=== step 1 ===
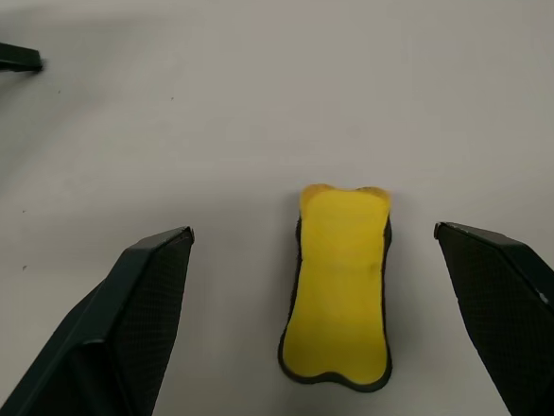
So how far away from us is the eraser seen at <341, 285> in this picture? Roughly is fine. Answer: 129 millimetres.
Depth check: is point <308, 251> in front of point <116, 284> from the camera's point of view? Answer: No.
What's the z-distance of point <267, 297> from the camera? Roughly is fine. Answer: 146 millimetres.
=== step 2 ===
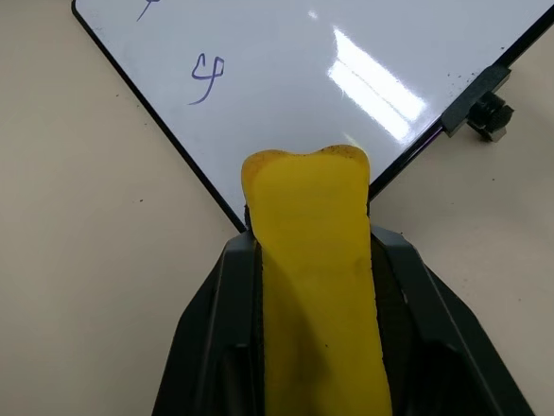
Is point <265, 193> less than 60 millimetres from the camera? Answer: No.
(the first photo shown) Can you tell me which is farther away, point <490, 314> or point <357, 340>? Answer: Point <357, 340>.
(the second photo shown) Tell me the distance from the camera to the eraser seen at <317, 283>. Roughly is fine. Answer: 78 millimetres.
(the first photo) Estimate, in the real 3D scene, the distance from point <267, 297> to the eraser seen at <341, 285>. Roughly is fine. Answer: 32 millimetres.
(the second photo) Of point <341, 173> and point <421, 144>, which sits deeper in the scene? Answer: Point <421, 144>.
